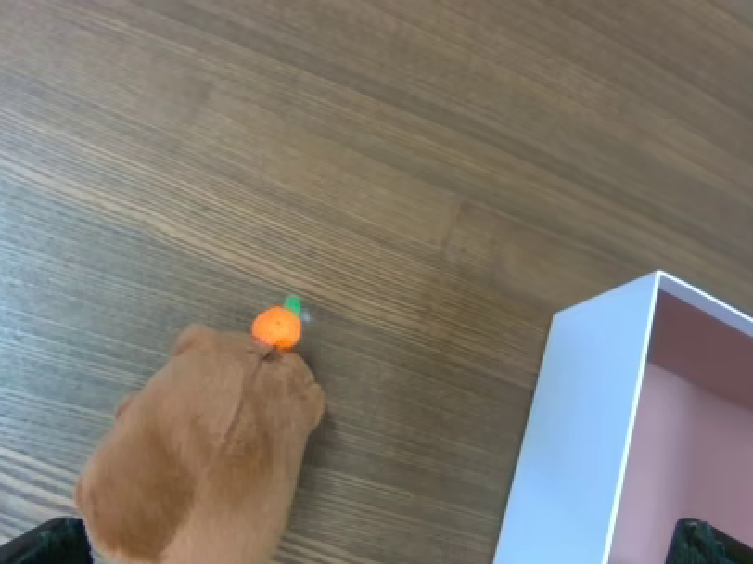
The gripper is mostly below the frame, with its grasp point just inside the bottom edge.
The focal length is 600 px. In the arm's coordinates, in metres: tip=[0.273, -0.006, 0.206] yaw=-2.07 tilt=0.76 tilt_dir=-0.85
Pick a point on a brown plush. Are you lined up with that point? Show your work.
Brown plush: pixel (184, 490)
Where the gripper would land if lowered vertically: (258, 512)
Offset right in the picture ≈ -0.028 m
Offset up in the picture ≈ 0.008 m
Picture right, in the arm's axes = (cos(yaw), sin(yaw)) = (cos(-2.07), sin(-2.07)) = (-0.479, -0.878)
Picture up, in the arm's axes = (-sin(yaw), cos(yaw)) = (0.878, -0.479)
Move = offset right × picture right + offset up × picture up = -0.028 × (-0.479, -0.878) + 0.008 × (0.878, -0.479) = (0.020, 0.021) m
New position = tip + move = (0.273, -0.006) + (0.020, 0.021) = (0.293, 0.015) m
Distance to move = √(0.020² + 0.021²) = 0.029 m
Lined up (within 0.02 m)? 0.029 ≥ 0.02, so no
